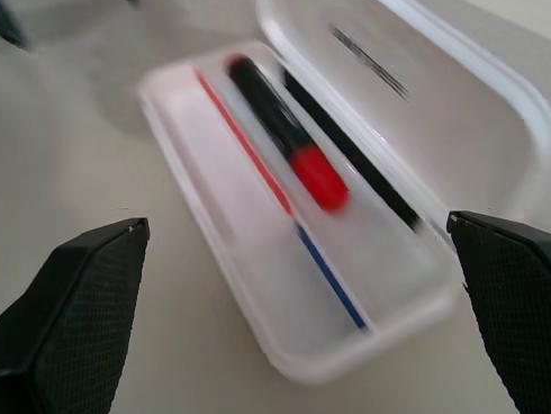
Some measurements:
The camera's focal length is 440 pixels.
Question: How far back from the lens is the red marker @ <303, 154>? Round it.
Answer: 23 centimetres

